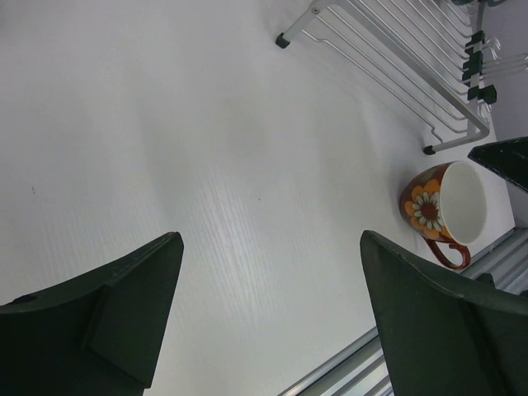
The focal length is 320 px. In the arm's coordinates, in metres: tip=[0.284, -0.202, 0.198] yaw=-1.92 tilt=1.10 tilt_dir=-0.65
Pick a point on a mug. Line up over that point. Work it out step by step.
Mug: pixel (457, 193)
Going straight down, the gripper lands at: (175, 242)
Offset right in the picture ≈ 0.388 m
Offset up in the picture ≈ 0.072 m
Picture right, in the arm's axes = (cos(yaw), sin(yaw)) = (cos(-1.92), sin(-1.92)) = (-0.342, -0.940)
Picture up, in the arm's axes = (-sin(yaw), cos(yaw)) = (0.940, -0.342)
Move = offset right × picture right + offset up × picture up = 0.388 × (-0.342, -0.940) + 0.072 × (0.940, -0.342) = (-0.065, -0.389) m
Target = tip + move = (0.284, -0.202) + (-0.065, -0.389) = (0.219, -0.591) m
Distance to move = √((-0.065)² + (-0.389)²) = 0.394 m
Already lined up (within 0.02 m)? 0.394 ≥ 0.02, so no
